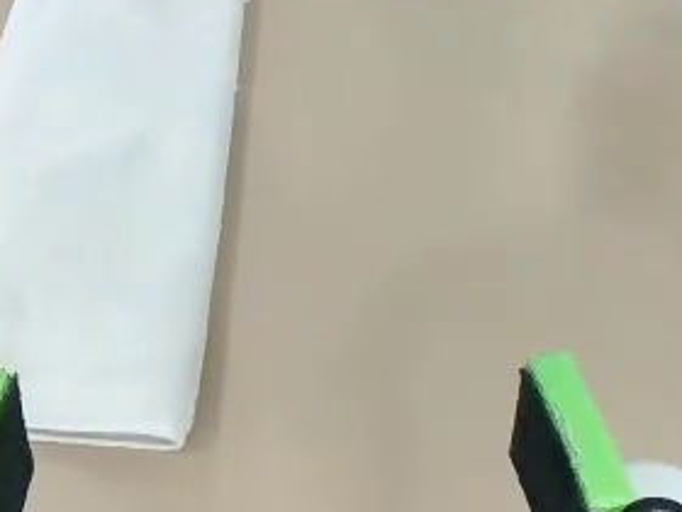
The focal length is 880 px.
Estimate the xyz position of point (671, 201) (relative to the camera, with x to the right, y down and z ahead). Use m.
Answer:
(0.203, -0.029, 0.517)

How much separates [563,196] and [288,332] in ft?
0.603

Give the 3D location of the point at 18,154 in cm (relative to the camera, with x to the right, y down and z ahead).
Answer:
(-20.1, -6.0, 52.4)

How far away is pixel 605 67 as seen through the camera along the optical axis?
1.868 ft

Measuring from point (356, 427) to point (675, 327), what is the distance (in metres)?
0.188

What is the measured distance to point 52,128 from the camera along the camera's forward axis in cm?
53.4

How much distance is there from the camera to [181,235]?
0.498 m

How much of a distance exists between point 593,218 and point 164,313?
25.3 centimetres

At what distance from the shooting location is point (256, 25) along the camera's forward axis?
584 mm

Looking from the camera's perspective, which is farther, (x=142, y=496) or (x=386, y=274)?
(x=386, y=274)

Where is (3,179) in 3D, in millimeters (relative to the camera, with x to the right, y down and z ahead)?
(-207, -44, 515)

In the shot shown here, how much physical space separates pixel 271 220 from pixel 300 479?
15.3cm

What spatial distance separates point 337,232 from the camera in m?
0.503

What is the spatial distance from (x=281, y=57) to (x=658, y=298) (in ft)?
0.929

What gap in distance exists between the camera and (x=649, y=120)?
1.795ft

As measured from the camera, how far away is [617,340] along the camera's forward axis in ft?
1.547

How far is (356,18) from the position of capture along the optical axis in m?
0.587

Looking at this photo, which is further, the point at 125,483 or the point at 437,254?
the point at 437,254

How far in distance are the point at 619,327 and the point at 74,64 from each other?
383 mm

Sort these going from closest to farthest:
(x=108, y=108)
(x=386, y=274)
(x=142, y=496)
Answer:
(x=142, y=496) → (x=386, y=274) → (x=108, y=108)

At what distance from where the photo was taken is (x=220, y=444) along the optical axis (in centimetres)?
44.1

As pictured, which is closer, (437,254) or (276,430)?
(276,430)

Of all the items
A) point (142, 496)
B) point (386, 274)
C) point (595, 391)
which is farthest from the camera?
point (386, 274)
